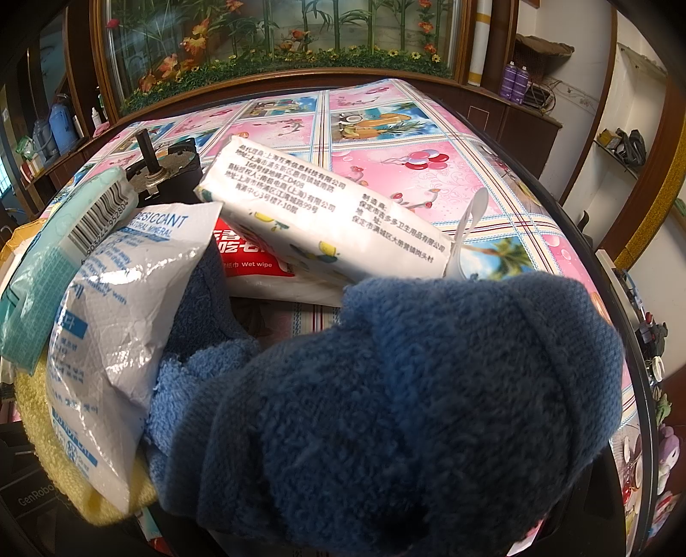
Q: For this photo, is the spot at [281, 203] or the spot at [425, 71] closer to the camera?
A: spot at [281, 203]
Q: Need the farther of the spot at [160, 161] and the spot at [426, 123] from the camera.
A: spot at [426, 123]
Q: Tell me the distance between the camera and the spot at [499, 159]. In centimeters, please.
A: 20.9
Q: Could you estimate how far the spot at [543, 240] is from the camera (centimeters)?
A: 14.6
